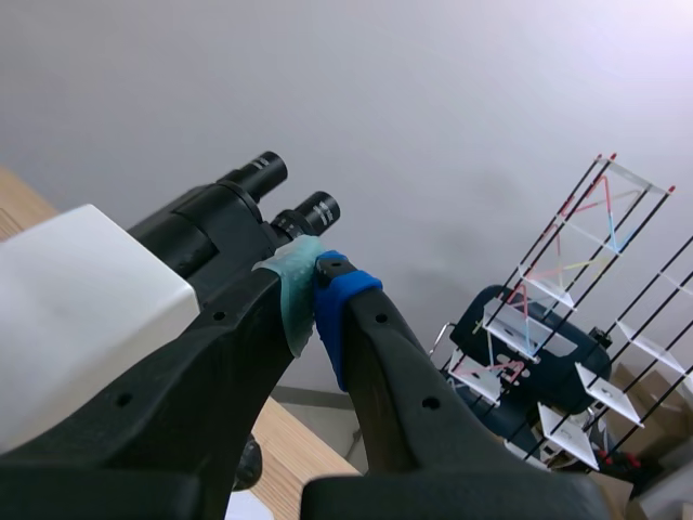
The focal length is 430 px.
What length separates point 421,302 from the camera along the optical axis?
161.9cm

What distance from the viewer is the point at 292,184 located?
128.9 centimetres

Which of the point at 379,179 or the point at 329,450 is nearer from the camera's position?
the point at 329,450

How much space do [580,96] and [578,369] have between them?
817mm

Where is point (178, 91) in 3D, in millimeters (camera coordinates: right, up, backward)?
(-457, 434, -1096)

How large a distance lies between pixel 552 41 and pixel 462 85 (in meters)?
0.275

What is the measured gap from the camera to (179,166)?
118.9 cm

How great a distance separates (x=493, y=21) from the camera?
115.1 centimetres

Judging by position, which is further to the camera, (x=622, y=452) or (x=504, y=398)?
(x=622, y=452)

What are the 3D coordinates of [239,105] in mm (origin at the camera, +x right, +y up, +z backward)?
(-309, 414, -1148)

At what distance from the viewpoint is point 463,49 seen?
118.0 centimetres

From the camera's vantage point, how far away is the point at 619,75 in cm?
125.8

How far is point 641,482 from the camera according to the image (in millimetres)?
1897

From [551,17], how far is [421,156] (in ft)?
1.683

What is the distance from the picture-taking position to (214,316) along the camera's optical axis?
0.089m

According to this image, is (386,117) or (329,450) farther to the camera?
(386,117)

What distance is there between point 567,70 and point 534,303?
27.58 inches

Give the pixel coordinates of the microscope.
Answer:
(186, 231)
